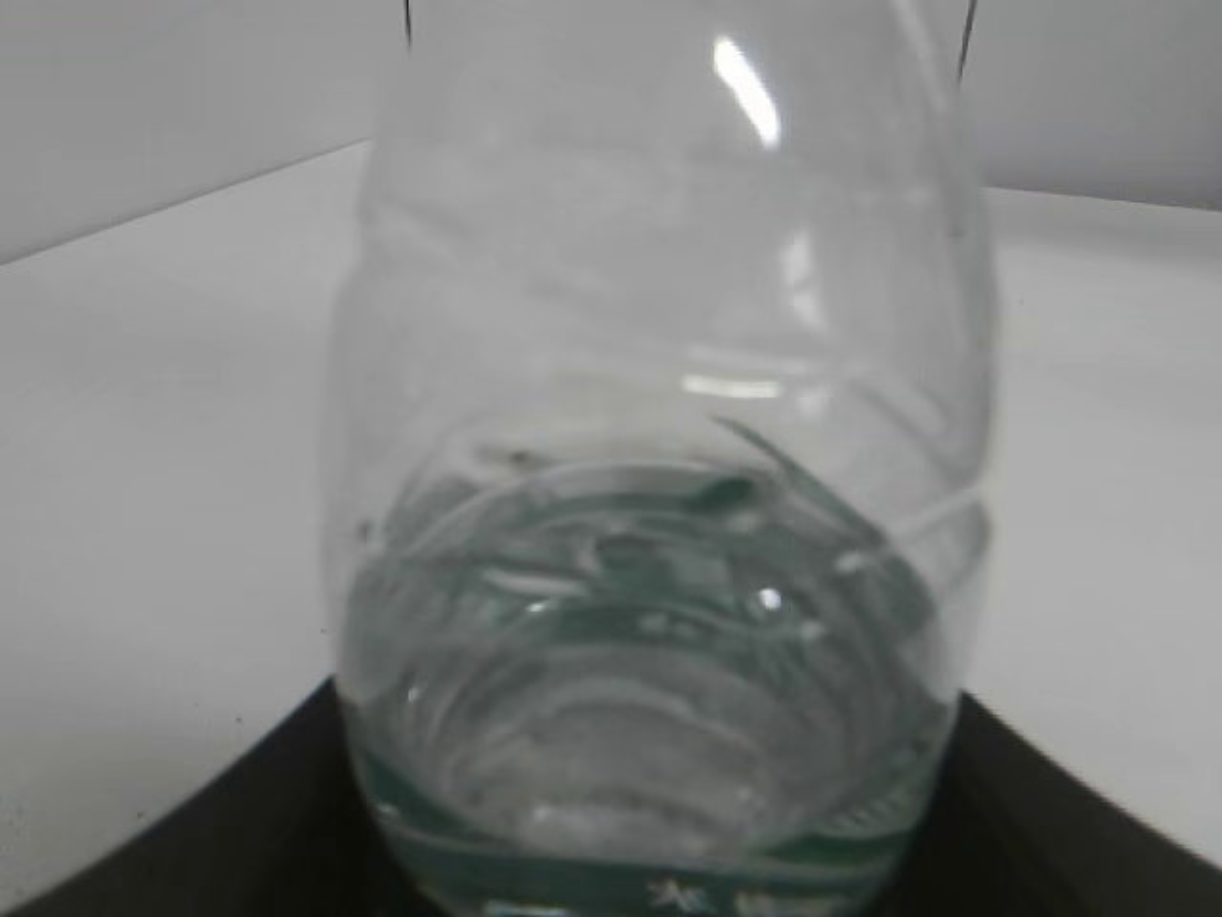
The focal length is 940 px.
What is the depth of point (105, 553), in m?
0.232
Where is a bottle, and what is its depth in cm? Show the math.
Location: (659, 402)
Opposite edges: (327, 458), (984, 458)
Apparent size = 984 − 327 = 657 px
Physical size ≈ 19.9 cm
Depth = focal length × physical size / apparent size = 940 × 19.9 / 657 = 28.5 cm
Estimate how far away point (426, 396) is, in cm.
30.8
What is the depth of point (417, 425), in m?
0.294
